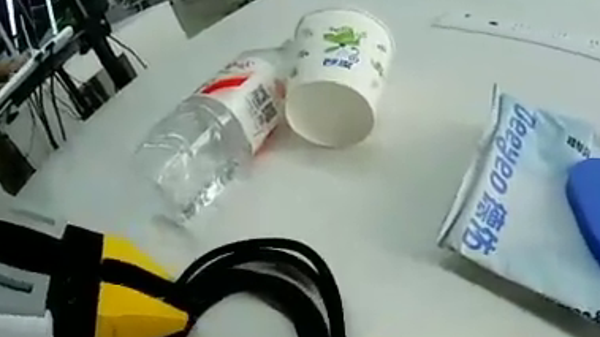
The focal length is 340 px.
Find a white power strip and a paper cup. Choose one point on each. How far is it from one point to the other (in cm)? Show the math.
White power strip: pixel (548, 35), depth ≈ 23.8 cm
Paper cup: pixel (341, 49), depth ≈ 17.9 cm
Difference across the image ≈ 22.5 cm
Depth difference = 23.8 − 17.9 = 5.9 cm
Straight-line distance = √(difference across the image² + depth difference²) = √(22.5² + 5.9²) = 23.3 cm
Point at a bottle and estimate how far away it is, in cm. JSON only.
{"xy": [205, 144], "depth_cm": 18.4}
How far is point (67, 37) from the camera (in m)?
0.361
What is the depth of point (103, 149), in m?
0.334
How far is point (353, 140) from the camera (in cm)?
20.0
